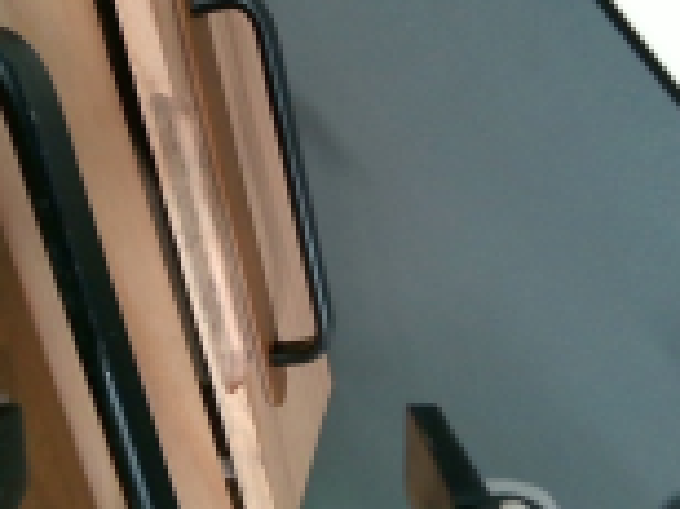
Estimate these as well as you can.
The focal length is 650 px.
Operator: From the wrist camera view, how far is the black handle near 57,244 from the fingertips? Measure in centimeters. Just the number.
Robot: 5.6
